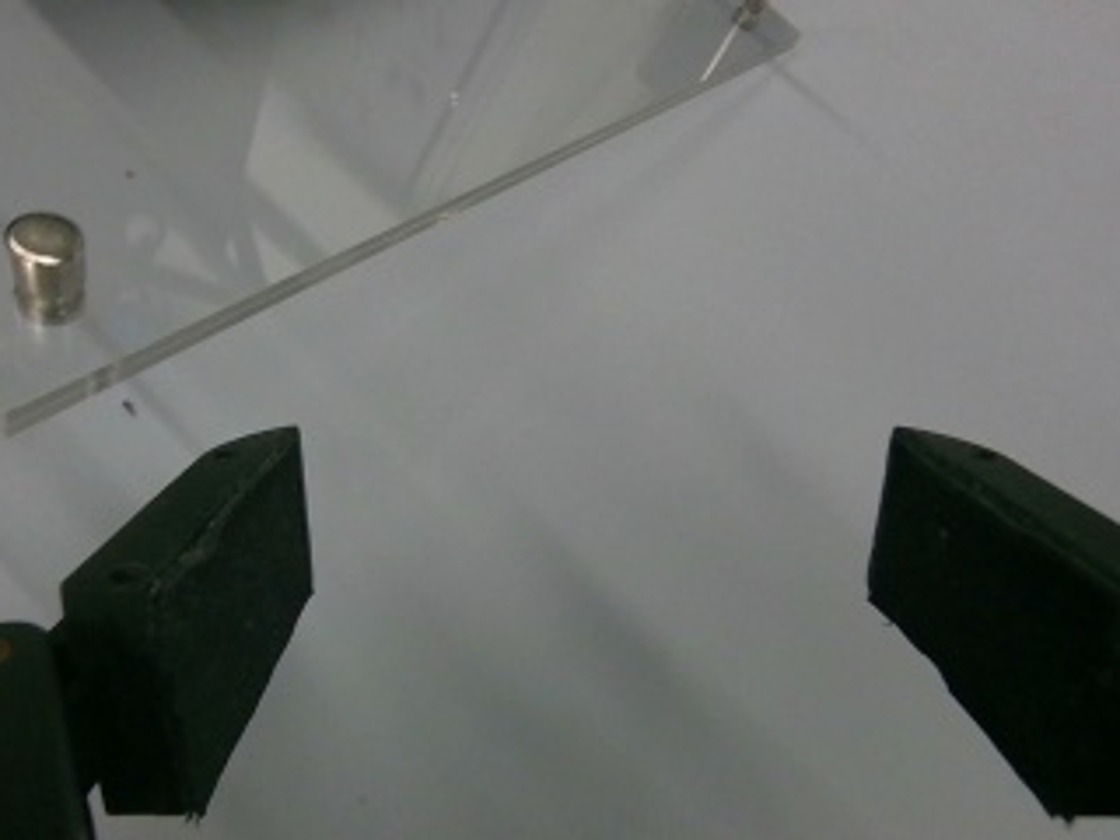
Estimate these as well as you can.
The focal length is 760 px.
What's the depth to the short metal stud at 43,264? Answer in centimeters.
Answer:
The short metal stud at 43,264 has a depth from the camera of 12.7cm.
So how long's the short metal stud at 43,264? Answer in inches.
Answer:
From one end to the other, the short metal stud at 43,264 is roughly 0.7in.
